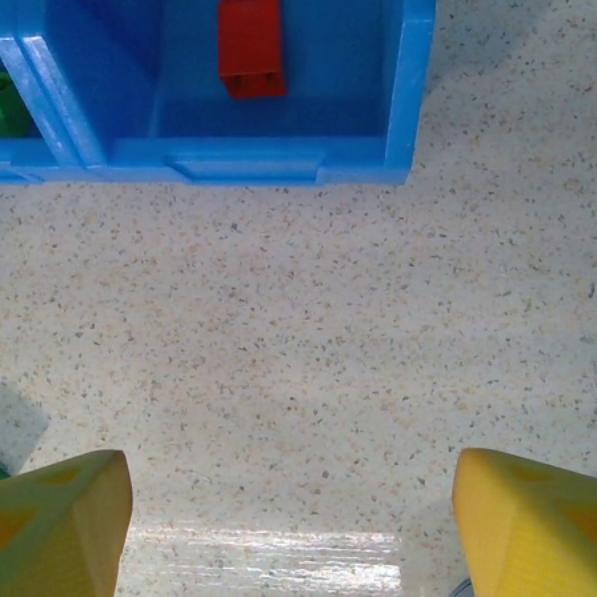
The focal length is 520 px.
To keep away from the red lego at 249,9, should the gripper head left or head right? right
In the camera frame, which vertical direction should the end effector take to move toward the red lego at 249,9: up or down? up
